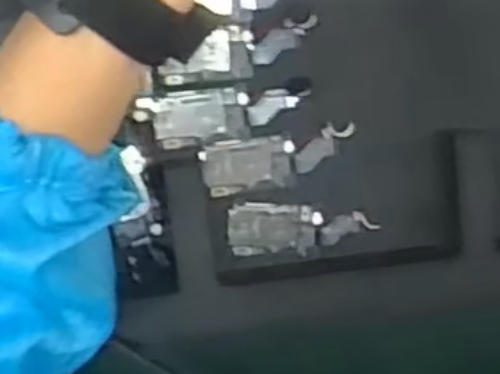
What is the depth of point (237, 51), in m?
0.357
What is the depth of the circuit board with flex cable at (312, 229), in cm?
37.6
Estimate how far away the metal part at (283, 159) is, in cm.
37.0
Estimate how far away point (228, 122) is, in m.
0.363
